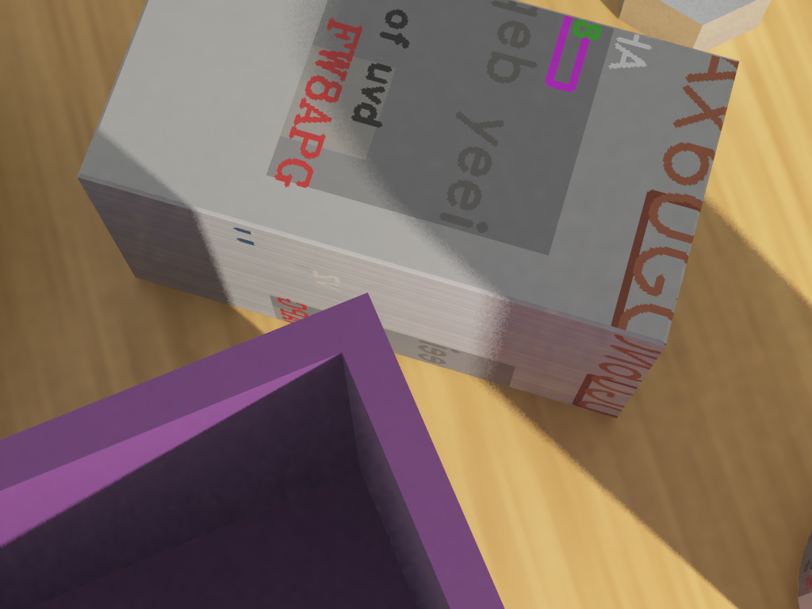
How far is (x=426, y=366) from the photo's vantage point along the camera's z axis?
37.6 cm

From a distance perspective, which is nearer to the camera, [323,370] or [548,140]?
[323,370]

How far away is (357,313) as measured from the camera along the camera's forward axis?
0.838ft

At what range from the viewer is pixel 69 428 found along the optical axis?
25.0cm

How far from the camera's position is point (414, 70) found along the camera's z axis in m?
0.320

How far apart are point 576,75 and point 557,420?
96mm

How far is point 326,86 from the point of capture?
319 millimetres

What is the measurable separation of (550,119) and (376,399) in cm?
9.4

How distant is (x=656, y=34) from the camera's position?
1.309ft

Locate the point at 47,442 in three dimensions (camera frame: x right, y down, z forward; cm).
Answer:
(-6.1, 2.4, 24.9)

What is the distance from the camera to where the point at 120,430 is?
0.818 feet

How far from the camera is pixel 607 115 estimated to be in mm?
317

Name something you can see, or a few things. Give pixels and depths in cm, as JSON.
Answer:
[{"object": "box", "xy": [419, 176], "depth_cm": 31.3}]

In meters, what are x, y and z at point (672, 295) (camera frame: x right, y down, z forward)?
(0.056, -0.002, 0.306)

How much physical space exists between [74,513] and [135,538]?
0.160 ft

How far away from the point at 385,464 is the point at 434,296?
6.9 centimetres

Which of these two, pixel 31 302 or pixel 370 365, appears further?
pixel 31 302

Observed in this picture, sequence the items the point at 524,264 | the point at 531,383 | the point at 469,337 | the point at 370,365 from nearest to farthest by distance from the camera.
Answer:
1. the point at 370,365
2. the point at 524,264
3. the point at 469,337
4. the point at 531,383
